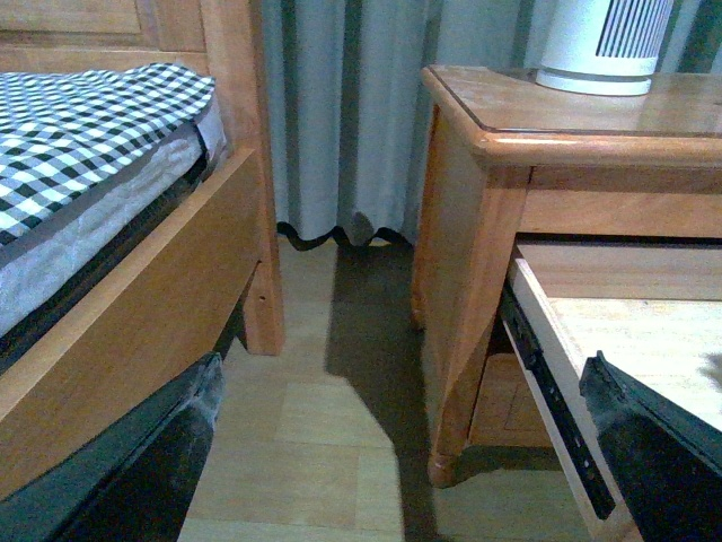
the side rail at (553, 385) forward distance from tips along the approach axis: 16.4 centimeters.
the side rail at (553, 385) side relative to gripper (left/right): Right.
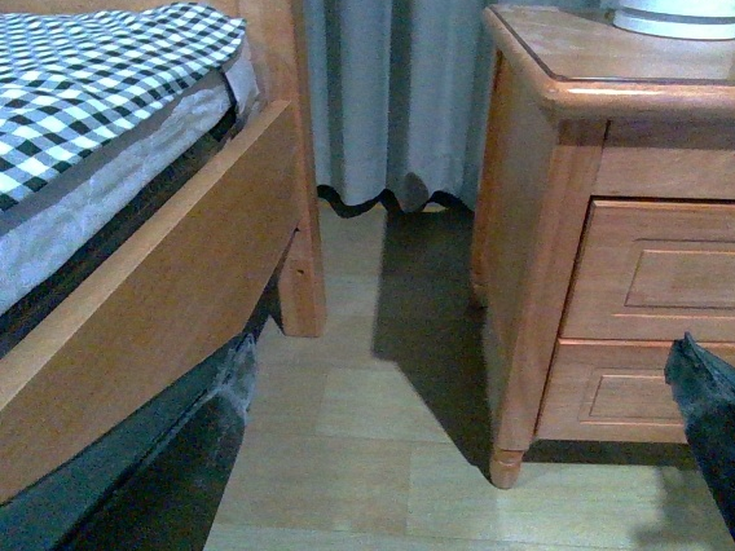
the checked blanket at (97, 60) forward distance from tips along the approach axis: 32.0 centimeters.
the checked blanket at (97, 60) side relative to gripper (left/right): Left.
